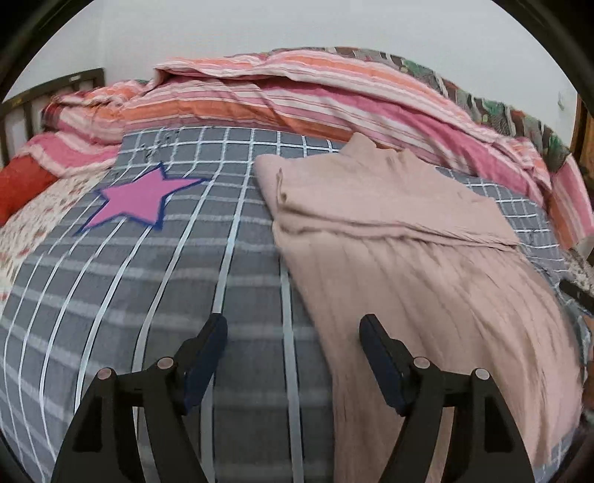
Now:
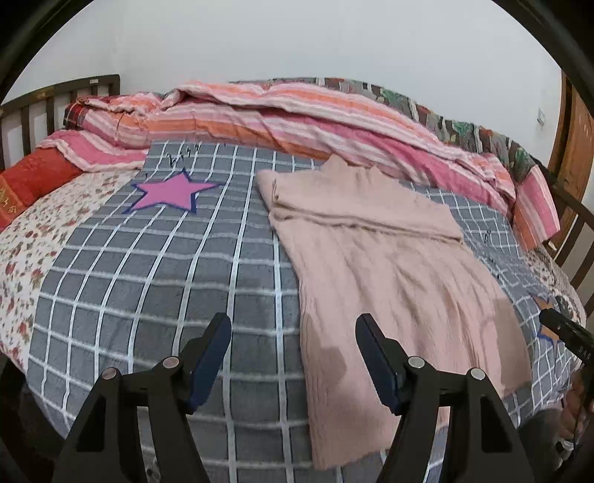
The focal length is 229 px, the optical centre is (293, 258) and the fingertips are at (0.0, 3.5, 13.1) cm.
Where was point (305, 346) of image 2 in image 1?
out of view
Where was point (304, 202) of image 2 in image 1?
[327, 204]
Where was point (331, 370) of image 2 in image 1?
out of view
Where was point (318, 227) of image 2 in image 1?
[352, 244]
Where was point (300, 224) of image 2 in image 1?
[324, 240]
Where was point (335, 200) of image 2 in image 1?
[370, 196]
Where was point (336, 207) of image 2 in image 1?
[373, 210]
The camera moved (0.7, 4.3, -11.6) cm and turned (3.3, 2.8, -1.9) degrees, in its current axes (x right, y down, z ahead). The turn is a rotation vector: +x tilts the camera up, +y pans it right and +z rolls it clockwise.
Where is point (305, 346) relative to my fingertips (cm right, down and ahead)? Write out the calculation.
In image 1: out of view, so can't triangulate
Estimated depth ~ 17.0 cm
Right of the camera ~ 0.9 cm
Down from the camera ~ 6.9 cm
Offset = (right, down, depth) - fingertips = (0.9, 6.9, 17.0) - (0.0, 3.5, 13.1) = (0.9, 3.4, 3.9) cm
Between the fingers? no
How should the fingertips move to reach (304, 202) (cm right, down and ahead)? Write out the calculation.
In image 1: (327, 204)
Lens distortion: small
With the camera's turn undone = (327, 204) rotated by (-3.3, -2.8, 1.9) degrees = (317, 219)
Disparity in y = 219 - 202 = 17 px
Pixels from centre = 219 - 258 = -39 px
Depth = (focal length * move down - pixels from centre * move ahead) / disparity = (229 * 4.3 - (-39) * (-11.6)) / 17 = (984.7 - 452.4) / 17 = 532.3 / 17 = 31.3 cm
Right of the camera ~ 1.6 cm
Down from the camera ~ -7.8 cm
Offset = (right, down, depth) - fingertips = (1.6, -7.8, 31.3) - (0.0, 3.5, 13.1) = (1.6, -11.3, 18.2) cm
Between the fingers? no
